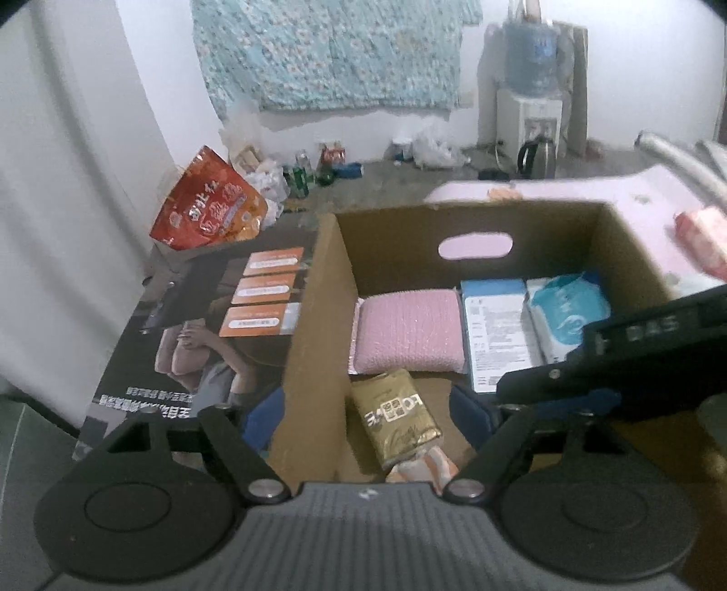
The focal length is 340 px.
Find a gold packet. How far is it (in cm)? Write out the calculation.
Position in the image: (400, 425)
Endpoints: (365, 429), (421, 399)
Apparent size = sqrt((421 - 365)**2 + (429 - 399)**2) = 64 px
Real size ~ 4.9 cm
Distance from the camera = focal length * real size / apparent size = 340 * 4.9 / 64 = 26.0 cm
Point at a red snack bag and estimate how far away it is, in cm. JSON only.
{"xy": [210, 206], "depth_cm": 115.9}
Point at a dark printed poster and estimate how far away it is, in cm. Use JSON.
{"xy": [172, 362], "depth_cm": 43.7}
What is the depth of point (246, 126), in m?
1.419
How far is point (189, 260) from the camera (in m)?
0.601
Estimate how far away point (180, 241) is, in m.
1.104
